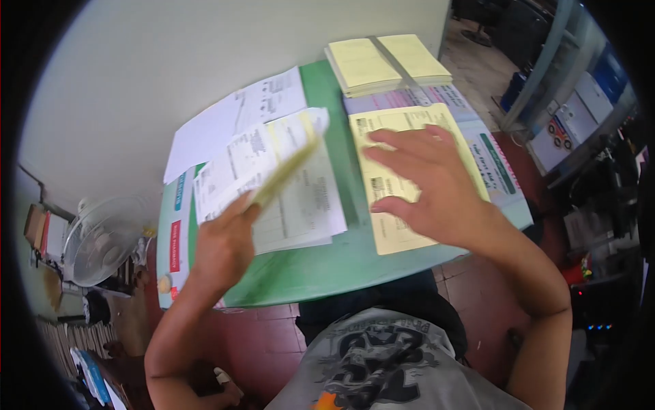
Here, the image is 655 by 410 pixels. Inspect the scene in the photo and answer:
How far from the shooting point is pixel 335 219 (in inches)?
12.74

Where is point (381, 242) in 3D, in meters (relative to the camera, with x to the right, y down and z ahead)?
(0.071, 0.050, 0.306)

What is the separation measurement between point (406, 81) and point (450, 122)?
0.156m

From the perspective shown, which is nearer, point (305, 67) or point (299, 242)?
point (299, 242)

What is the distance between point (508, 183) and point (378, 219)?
296 mm

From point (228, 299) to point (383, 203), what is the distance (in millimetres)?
321

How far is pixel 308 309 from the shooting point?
492mm

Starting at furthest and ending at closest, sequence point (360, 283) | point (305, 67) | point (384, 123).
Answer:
point (305, 67) > point (384, 123) > point (360, 283)

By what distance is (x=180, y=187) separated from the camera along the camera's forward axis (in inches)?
17.65

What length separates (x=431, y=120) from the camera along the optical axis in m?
0.365

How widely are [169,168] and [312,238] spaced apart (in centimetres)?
52.5

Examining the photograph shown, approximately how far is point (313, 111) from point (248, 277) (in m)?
0.343

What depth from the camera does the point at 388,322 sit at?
1.090 ft

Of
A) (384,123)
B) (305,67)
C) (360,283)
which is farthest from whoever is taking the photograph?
(305,67)

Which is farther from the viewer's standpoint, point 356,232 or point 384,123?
point 384,123

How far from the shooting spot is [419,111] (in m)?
0.376

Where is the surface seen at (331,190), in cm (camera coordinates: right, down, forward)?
(-0.4, -2.9, 33.9)

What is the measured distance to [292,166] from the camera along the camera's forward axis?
214 mm

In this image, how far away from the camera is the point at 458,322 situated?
14.96 inches

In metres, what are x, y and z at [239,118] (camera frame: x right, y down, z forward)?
(-0.250, -0.238, 0.480)

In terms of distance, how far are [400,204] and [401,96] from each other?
355 millimetres

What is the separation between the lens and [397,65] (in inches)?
16.39
